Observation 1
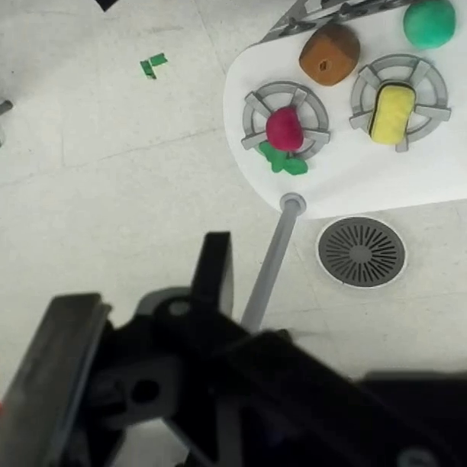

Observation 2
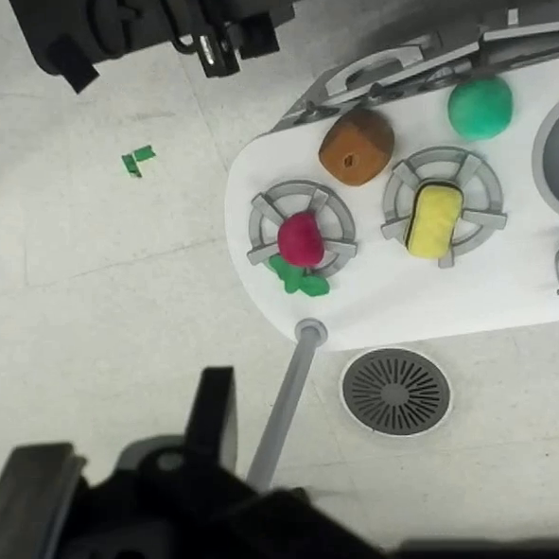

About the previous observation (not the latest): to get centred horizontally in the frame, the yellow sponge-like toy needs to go left.
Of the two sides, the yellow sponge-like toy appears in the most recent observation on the right.
